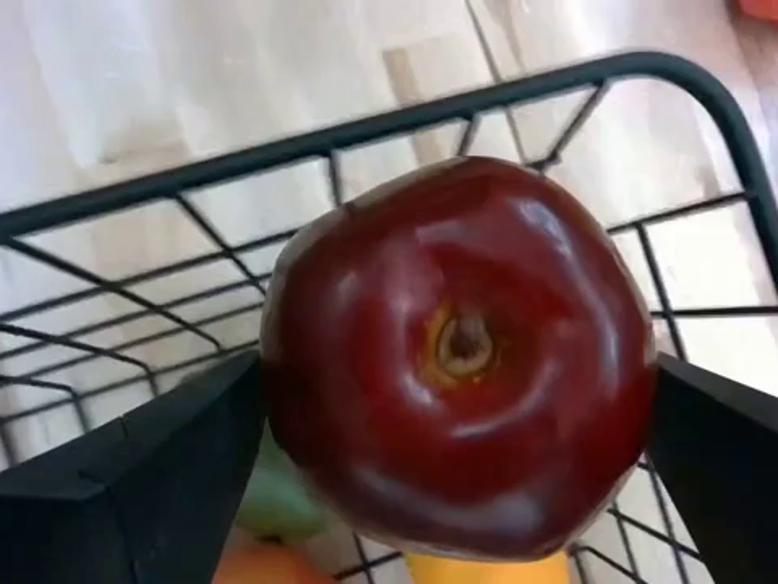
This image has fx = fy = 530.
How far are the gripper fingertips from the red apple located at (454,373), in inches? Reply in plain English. The red apple located at (454,373) lies roughly 1.1 inches from the fingertips.
